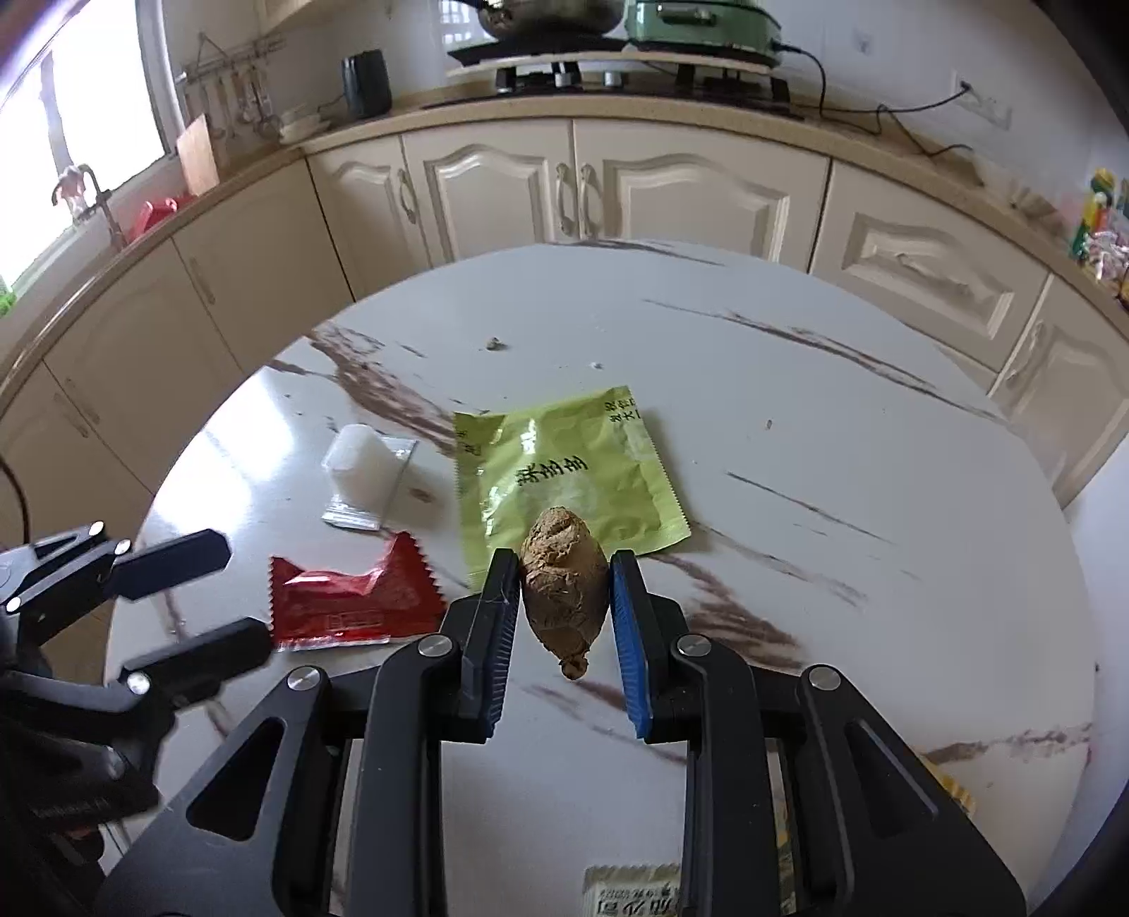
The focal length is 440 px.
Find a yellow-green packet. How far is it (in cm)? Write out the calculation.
Position in the image: (586, 456)
Edge pixels: (459, 502), (660, 461)
Apparent size = sqrt((660 - 459)^2 + (502 - 461)^2) = 205 px
Real size ≈ 8.2 cm
Distance from the camera = focal length * real size / apparent size = 440 * 8.2 / 205 = 17.6 cm
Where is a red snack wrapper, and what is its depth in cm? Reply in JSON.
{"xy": [319, 609], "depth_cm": 12.9}
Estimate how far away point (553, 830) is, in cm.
9.5
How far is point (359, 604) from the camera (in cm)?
13.1
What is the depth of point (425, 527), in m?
0.167
